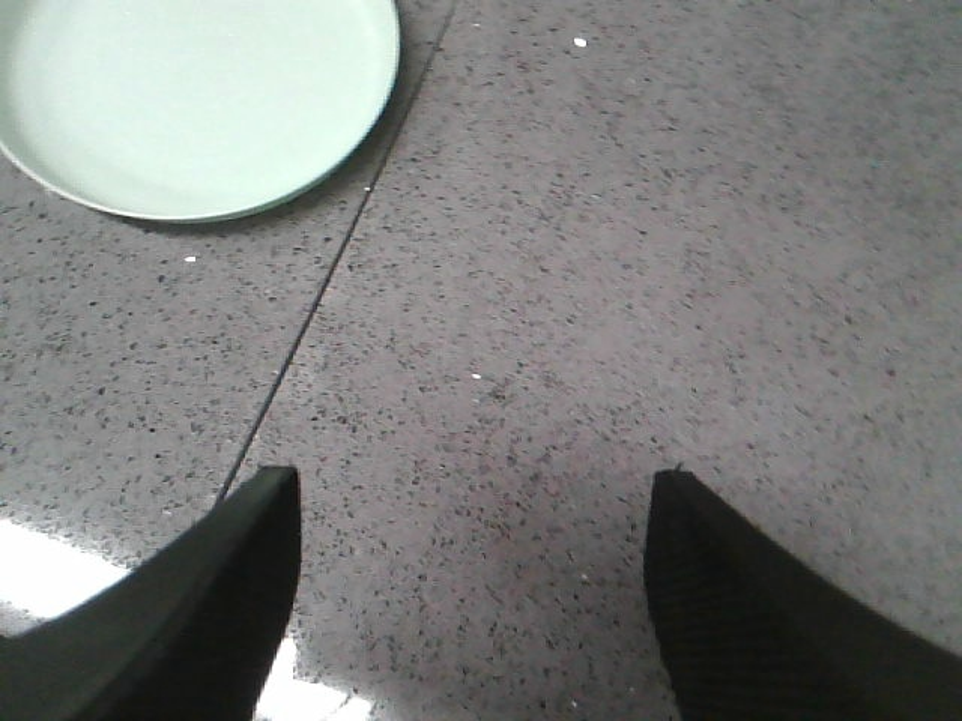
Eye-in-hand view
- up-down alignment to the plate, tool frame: Up by 4.4 cm
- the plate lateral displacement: Left by 13.1 cm
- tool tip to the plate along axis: 24.9 cm
